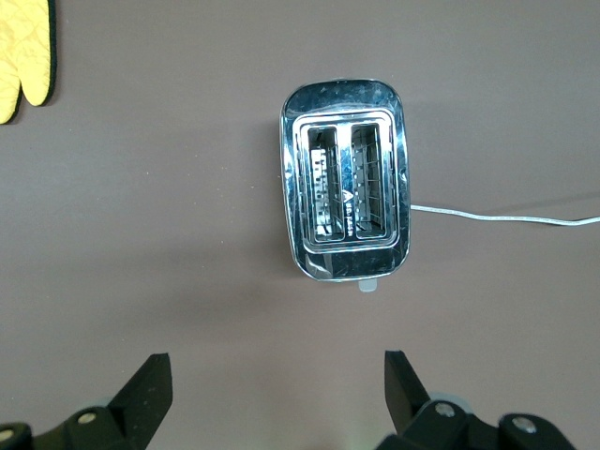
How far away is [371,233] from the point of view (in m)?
0.47

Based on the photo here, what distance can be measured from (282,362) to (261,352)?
43 mm

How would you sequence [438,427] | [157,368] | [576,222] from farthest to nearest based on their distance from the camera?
[576,222] > [157,368] > [438,427]

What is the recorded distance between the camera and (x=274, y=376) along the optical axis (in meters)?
0.67

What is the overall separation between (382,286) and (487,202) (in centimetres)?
23.6

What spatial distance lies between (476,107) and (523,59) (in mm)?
108

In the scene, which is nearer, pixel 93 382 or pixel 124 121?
pixel 124 121

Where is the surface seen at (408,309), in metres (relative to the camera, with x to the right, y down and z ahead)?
(0.192, 0.151, 0.655)

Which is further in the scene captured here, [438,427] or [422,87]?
[422,87]

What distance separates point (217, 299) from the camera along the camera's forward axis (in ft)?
2.13

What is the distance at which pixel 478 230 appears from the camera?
2.089 feet

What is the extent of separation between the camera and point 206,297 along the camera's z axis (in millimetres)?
649

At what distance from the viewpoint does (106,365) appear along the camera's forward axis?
663 mm

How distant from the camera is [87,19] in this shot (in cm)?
59.0

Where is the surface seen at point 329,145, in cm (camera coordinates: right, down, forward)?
(3.6, -10.5, 47.4)

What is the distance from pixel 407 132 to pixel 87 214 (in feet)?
1.87

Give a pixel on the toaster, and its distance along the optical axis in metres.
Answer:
(344, 203), 0.452 metres

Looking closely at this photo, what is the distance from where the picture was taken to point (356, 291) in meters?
0.65
